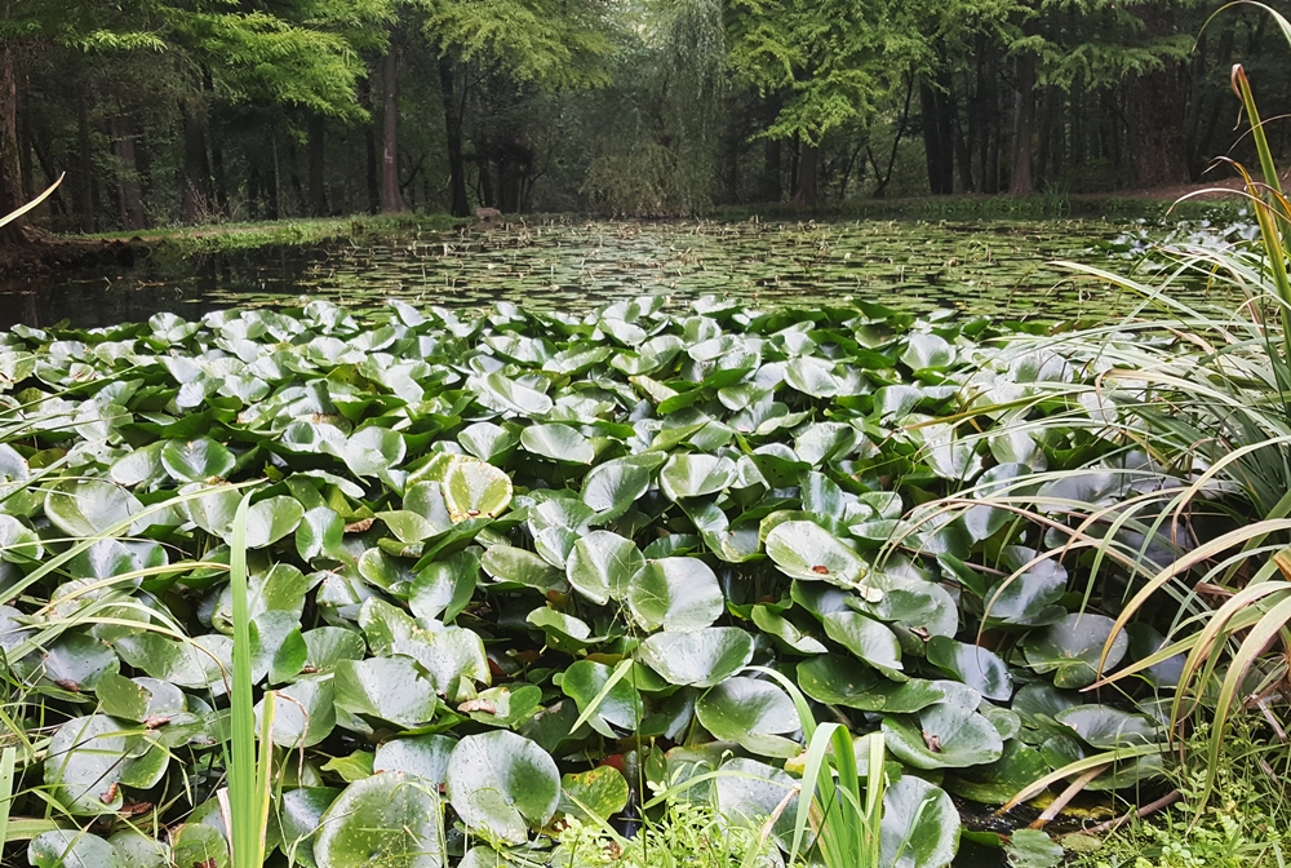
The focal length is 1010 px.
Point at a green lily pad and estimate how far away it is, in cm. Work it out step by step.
Position in the image: (424, 646)
Opposite edges: (359, 619), (489, 676)
Size in the image = sqrt((489 - 359)^2 + (676 - 619)^2) = 142 px
Real size ≈ 27.7 cm
Depth = focal length * real size / size in the image = 1010 * 27.7 / 142 = 197.0 cm
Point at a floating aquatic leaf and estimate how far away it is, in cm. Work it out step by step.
Position in the image: (502, 784)
Opposite edges: (451, 756), (554, 813)
Size in the image = sqrt((554 - 451)^2 + (813 - 756)^2) = 118 px
Real size ≈ 19.3 cm
Depth = focal length * real size / size in the image = 1010 * 19.3 / 118 = 165.2 cm
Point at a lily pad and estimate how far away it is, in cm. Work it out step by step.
Position in the image: (943, 738)
Opposite edges: (883, 734), (1003, 742)
Size in the image = sqrt((1003 - 883)^2 + (742 - 734)^2) = 120 px
Real size ≈ 21.7 cm
Depth = focal length * real size / size in the image = 1010 * 21.7 / 120 = 182.6 cm
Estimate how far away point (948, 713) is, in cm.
187.0
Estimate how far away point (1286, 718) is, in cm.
180.4
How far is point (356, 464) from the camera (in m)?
2.638
